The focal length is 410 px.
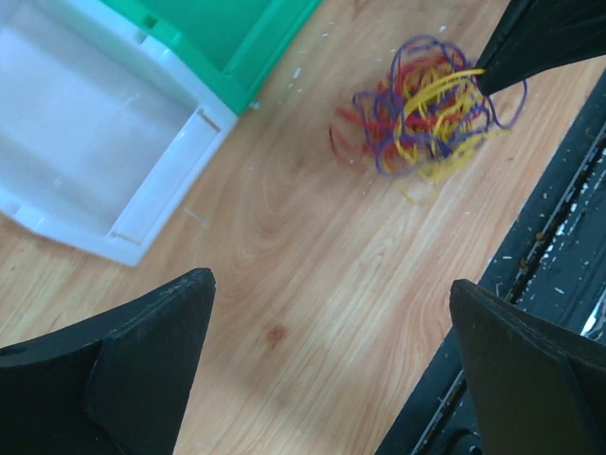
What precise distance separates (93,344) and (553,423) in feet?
0.296

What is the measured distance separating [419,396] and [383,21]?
29.9cm

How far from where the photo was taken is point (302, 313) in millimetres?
309

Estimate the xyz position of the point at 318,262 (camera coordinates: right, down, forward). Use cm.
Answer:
(1.2, 2.6, 31.0)

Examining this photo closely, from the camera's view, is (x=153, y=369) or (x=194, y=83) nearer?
(x=153, y=369)

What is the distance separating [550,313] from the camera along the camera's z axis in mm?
326

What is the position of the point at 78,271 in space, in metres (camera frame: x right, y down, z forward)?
(-0.157, 0.031, 0.296)

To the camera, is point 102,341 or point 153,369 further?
point 153,369

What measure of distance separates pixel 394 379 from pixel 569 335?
0.243 meters

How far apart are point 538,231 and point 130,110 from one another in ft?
1.100

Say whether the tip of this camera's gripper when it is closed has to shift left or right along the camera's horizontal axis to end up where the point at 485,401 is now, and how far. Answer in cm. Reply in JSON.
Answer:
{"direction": "right", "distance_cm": 4.0}

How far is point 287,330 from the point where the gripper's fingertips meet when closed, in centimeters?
17.0

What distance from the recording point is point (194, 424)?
300 mm

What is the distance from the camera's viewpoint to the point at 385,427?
1.023ft

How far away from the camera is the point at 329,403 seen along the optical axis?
0.309 metres

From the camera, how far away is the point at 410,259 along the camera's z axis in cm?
31.7

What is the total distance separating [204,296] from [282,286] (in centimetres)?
16.5

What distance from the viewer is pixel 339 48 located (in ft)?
1.037

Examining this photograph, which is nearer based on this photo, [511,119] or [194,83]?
[194,83]

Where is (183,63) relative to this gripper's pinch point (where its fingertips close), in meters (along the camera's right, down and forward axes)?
(-0.077, -0.113, 0.088)

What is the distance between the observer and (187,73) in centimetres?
24.1

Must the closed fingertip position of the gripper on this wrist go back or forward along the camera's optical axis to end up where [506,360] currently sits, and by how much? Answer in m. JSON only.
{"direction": "back", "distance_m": 0.053}

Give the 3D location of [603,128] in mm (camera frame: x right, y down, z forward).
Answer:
(263, -87, 337)

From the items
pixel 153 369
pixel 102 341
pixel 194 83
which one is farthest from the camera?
pixel 194 83

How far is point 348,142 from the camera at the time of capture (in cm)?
31.5

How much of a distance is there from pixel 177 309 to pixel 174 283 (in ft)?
0.039

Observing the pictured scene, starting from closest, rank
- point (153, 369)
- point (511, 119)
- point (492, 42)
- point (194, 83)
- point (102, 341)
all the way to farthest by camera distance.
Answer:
point (102, 341), point (153, 369), point (492, 42), point (194, 83), point (511, 119)
